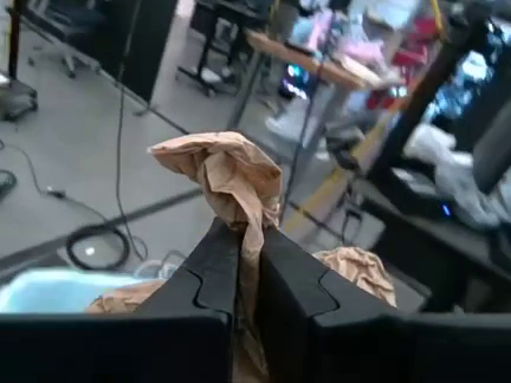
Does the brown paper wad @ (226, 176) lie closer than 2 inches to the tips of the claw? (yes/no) Yes.
